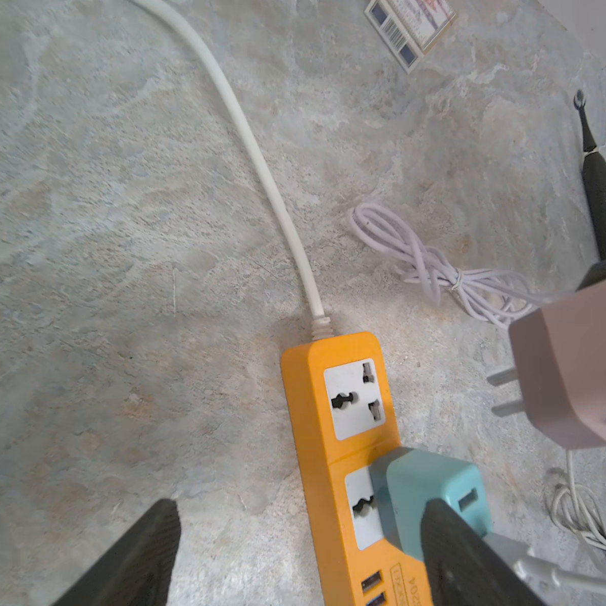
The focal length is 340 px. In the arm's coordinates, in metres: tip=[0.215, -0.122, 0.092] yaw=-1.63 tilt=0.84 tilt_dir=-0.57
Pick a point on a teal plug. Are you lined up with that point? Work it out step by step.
Teal plug: pixel (415, 476)
Spot straight below the gripper: (224, 467)
Error right in the picture ≈ 0.068 m
Error up in the picture ≈ -0.001 m
Picture right, in the arm's axes = (cos(yaw), sin(yaw)) = (cos(-1.63), sin(-1.63)) = (-0.059, -0.998)
Picture up, in the arm's axes = (-sin(yaw), cos(yaw)) = (0.998, -0.059)
Move = error right · picture right + error up · picture up = 0.068 · (-0.059, -0.998) + (-0.001) · (0.998, -0.059) = (-0.005, -0.068) m
New position = tip + move = (0.215, -0.122) + (-0.005, -0.068) = (0.210, -0.190) m
Length of the move = √((-0.005)² + (-0.068)²) = 0.068 m
Lined up (within 0.02 m)? 0.068 ≥ 0.02, so no
